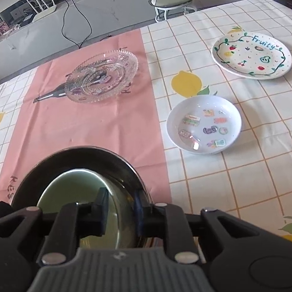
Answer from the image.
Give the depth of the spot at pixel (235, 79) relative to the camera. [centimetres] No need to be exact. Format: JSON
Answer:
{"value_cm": 32}
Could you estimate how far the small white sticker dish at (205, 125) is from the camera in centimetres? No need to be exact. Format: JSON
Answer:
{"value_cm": 29}
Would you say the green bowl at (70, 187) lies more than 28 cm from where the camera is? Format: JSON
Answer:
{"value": false}
